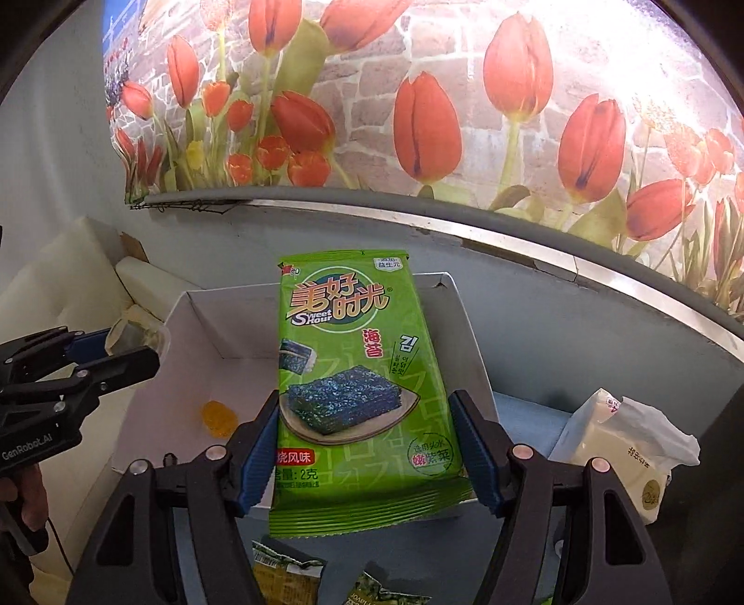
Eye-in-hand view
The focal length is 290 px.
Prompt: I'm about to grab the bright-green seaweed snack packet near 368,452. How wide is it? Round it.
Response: 7 centimeters

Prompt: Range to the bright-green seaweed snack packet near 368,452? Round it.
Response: 10 centimeters

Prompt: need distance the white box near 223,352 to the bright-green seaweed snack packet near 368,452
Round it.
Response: 31 centimeters

